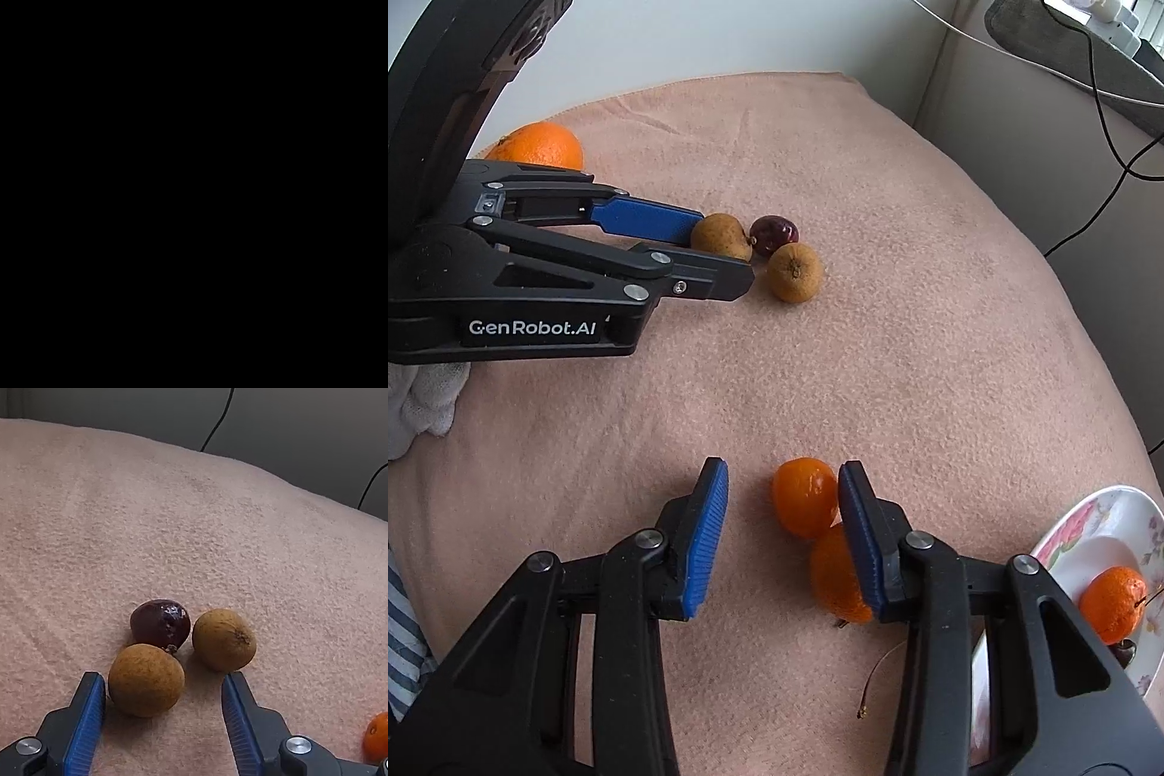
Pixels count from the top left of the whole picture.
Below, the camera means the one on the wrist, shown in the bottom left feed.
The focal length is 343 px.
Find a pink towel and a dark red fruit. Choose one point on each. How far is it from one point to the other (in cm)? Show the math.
Pink towel: at (2, 556), depth: about 15.3 cm
Dark red fruit: at (160, 621), depth: about 13.4 cm
Offset across the image: about 8.2 cm
Depth offset = 15.3 - 13.4 = 1.9 cm
Straight-line distance = sqrt(offset across the image^2 + depth offset^2) = sqrt(8.2^2 + 1.9^2) = 8.4 cm
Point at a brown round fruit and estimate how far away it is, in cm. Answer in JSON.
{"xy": [146, 679], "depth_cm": 11.0}
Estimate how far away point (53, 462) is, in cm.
21.3
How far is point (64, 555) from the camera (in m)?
0.163
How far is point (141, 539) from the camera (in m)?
0.182
